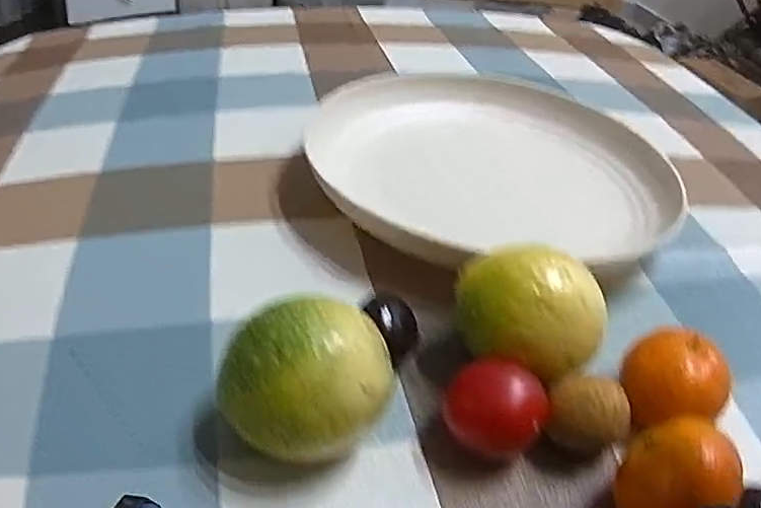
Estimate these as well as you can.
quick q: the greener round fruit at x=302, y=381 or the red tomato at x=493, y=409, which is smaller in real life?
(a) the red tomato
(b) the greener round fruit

a

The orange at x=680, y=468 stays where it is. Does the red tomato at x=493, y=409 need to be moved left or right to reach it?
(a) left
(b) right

b

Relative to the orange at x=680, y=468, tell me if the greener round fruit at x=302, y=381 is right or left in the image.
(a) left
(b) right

a

